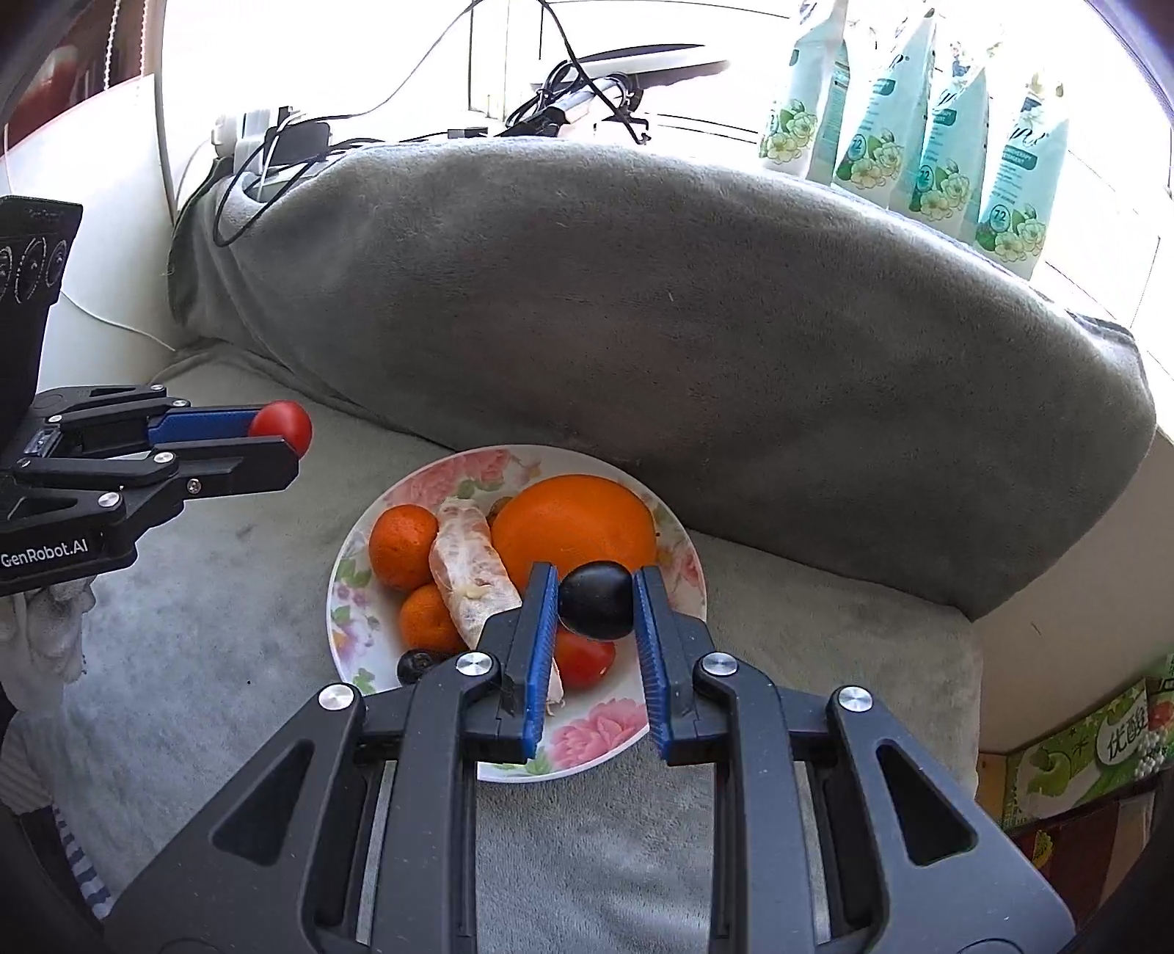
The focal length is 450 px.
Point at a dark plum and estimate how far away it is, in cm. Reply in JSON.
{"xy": [596, 600], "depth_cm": 11.8}
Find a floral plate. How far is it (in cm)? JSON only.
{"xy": [624, 734], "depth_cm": 15.1}
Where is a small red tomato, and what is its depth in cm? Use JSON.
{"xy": [584, 661], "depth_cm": 17.5}
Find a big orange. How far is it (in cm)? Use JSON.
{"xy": [573, 525], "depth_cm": 18.2}
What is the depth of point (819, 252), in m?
0.137
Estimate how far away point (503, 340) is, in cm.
22.3
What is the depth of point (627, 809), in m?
0.151
